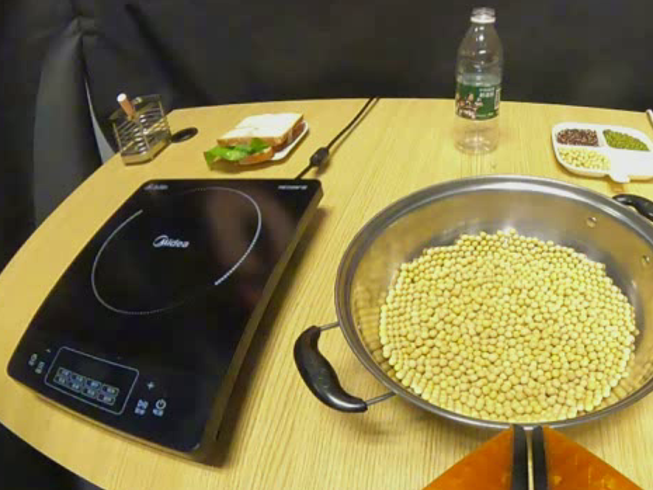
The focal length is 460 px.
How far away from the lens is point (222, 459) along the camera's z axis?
0.304 m

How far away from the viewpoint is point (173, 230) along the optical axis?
0.468 m

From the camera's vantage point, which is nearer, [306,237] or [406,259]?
[406,259]

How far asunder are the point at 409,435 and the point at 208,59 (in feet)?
2.935

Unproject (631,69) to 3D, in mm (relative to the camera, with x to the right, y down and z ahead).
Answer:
(499, -363, 605)

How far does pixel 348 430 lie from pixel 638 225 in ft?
0.971

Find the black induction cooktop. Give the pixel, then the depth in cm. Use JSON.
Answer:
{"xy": [170, 308], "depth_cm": 37.7}

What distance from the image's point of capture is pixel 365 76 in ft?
2.640

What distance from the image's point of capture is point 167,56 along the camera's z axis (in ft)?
2.989

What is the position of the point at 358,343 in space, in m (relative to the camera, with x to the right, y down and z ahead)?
(0.018, 0.071, 0.287)

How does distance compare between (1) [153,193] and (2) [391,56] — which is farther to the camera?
(2) [391,56]

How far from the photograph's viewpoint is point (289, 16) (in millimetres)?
759

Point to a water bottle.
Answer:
(475, 83)

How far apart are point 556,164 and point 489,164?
0.305 ft

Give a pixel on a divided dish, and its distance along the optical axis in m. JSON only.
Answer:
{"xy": [608, 149], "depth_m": 0.515}

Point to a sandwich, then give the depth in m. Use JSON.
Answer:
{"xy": [259, 136], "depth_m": 0.628}

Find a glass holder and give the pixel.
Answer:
(142, 128)

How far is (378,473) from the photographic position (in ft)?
0.891

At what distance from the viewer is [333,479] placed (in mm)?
275

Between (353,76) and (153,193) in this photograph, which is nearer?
(153,193)

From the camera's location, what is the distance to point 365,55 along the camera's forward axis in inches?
30.44

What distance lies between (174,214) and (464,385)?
1.192 ft
